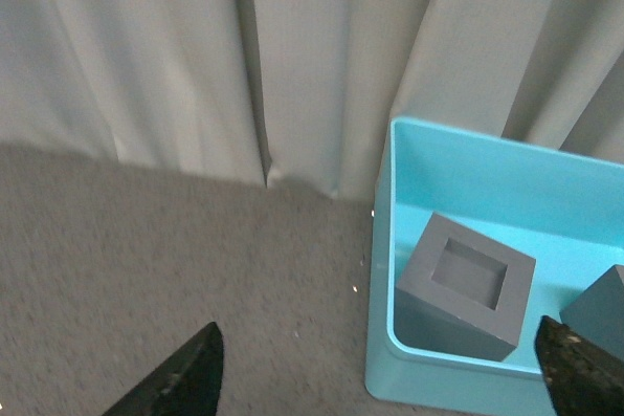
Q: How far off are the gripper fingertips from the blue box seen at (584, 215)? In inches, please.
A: 17.7
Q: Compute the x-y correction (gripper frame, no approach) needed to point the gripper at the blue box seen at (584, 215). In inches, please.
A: right 10.5, down 4.8
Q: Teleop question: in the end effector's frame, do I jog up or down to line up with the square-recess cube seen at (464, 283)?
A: down
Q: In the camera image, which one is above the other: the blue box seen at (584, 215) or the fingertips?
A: the blue box seen at (584, 215)
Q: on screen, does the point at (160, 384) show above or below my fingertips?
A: below
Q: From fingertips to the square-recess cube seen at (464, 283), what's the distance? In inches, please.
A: 8.9
